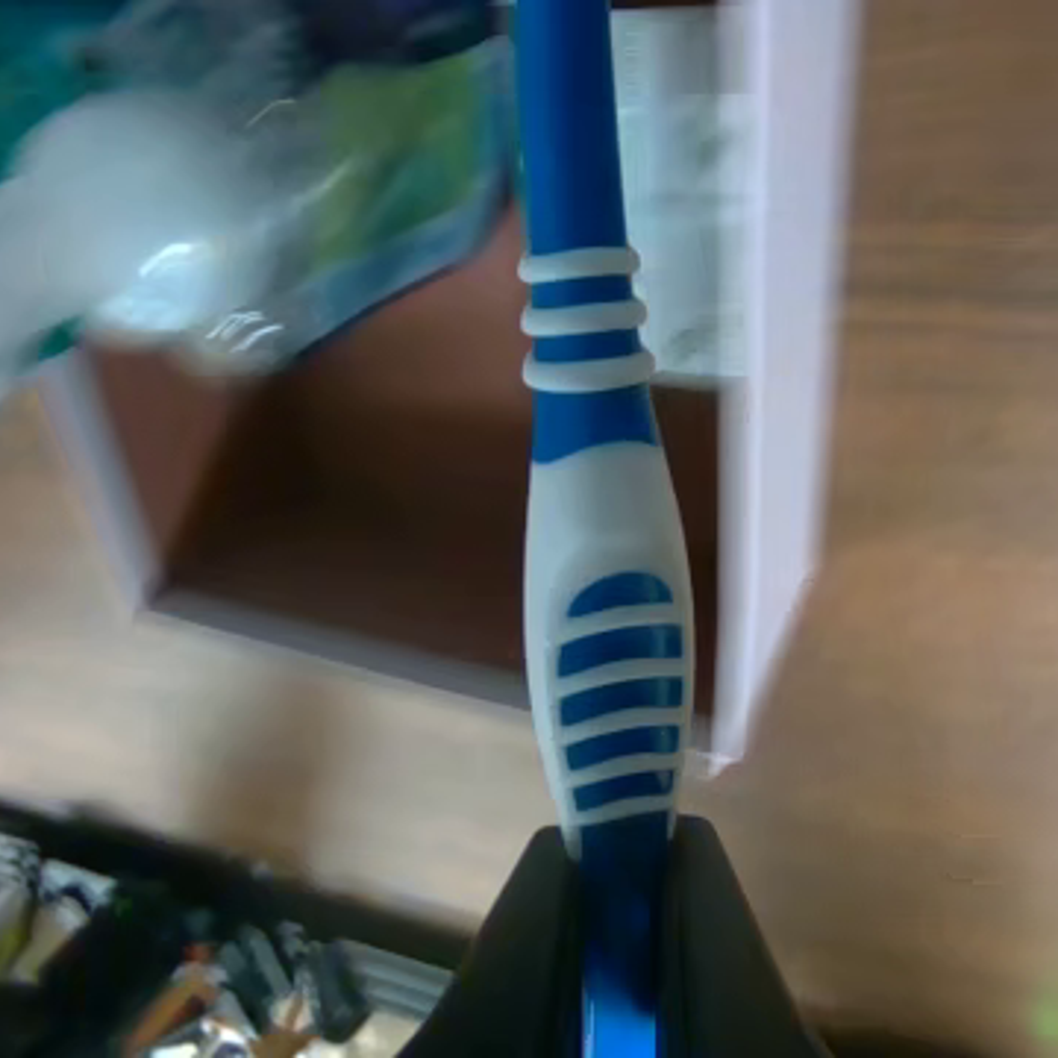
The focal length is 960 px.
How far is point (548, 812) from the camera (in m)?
0.42
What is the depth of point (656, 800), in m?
0.08
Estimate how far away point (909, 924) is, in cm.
36.1
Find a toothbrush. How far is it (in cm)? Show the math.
Position in the image: (606, 553)
Edges: (530, 530), (680, 527)
Size in the image = sqrt((680 - 530)^2 + (530 - 527)^2) = 150 px
Actual size: about 1.2 cm
Distance from the camera = focal length * actual size / size in the image = 960 * 1.2 / 150 = 7.7 cm
